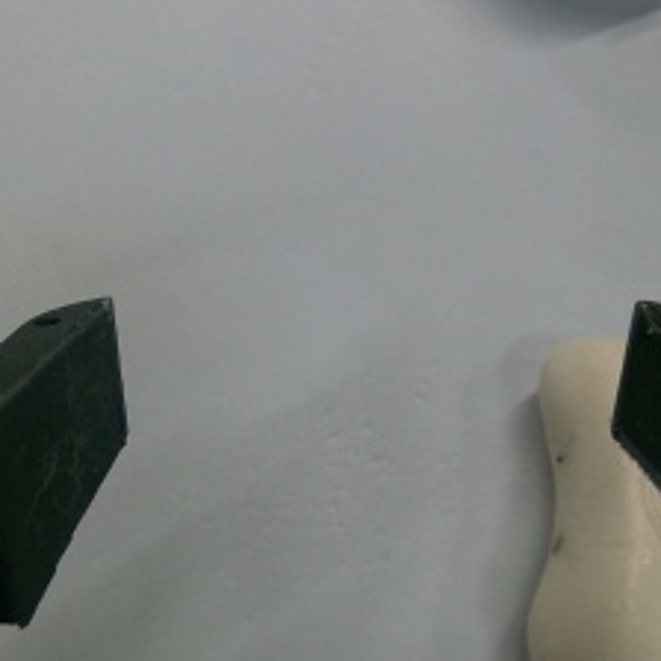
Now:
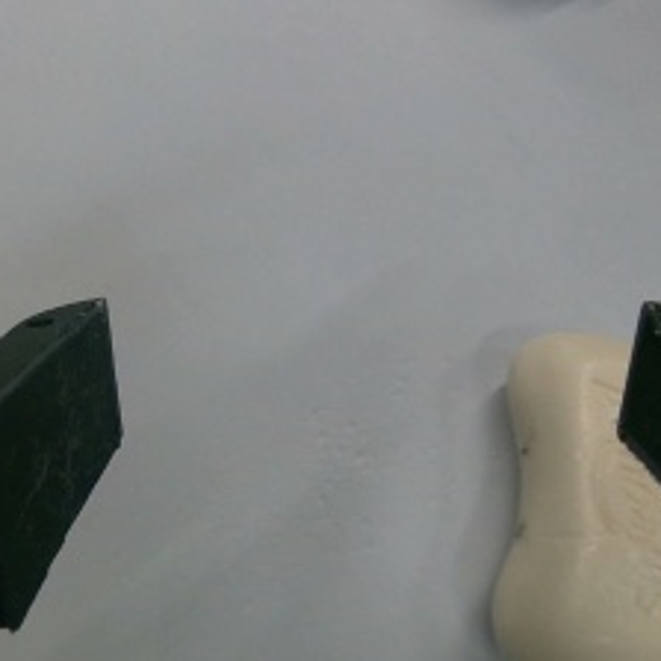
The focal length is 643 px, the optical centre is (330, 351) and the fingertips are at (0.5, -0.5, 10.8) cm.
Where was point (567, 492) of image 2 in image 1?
[613, 499]
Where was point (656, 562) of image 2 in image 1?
out of view
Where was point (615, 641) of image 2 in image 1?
out of view
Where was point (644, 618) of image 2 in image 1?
out of view
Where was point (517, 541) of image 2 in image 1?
[555, 557]
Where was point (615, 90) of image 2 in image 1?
[638, 115]
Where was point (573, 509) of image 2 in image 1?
[621, 518]
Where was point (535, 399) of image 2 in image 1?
[574, 402]
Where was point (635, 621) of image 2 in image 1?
out of view
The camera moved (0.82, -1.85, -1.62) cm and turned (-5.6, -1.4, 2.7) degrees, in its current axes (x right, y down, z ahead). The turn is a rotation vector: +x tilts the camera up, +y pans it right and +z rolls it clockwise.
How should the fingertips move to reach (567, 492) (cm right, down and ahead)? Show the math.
Same point in image 1: (613, 499)
Lens distortion: small
With the camera's turn undone = (613, 499) rotated by (5.6, 1.4, -2.7) degrees = (632, 422)
Parallax in y = 422 − 492 = -70 px
Pixels from centre = 422 − 351 = 71 px
Depth = (focal length × move down − pixels from centre × move ahead) / parallax = (643 × (-1.85) − 71 × (-1.62)) / (-70) = (-1189.55 − (-115.02)) / (-70) = -1074.53 / (-70) = 15.4 cm
Right of the camera = (x − centre x) × depth / focal length = (567 − 330) × 15.4 / 643 = 5.7 cm
Down from the camera = (y − centre y) × depth / focal length = (492 − 351) × 15.4 / 643 = 3.4 cm
From the fingertips = (right, down, depth) − fingertips = (5.7, 3.4, 15.4) − (0.5, -0.5, 10.8) = (5.2, 3.9, 4.6) cm
Between the fingers? no
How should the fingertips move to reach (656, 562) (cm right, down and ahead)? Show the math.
Same point in image 1: out of view, so can't triangulate
Depth by eye ≈ 14.6 cm
Right of the camera = (x − centre x) × depth / focal length = (656 − 330) × 14.6 / 643 = 7.4 cm
Down from the camera = (y − centre y) × depth / focal length = (562 − 351) × 14.6 / 643 = 4.8 cm
From the fingertips = (right, down, depth) − fingertips = (7.4, 4.8, 14.6) − (0.5, -0.5, 10.8) = (6.9, 5.3, 3.8) cm
Between the fingers? no
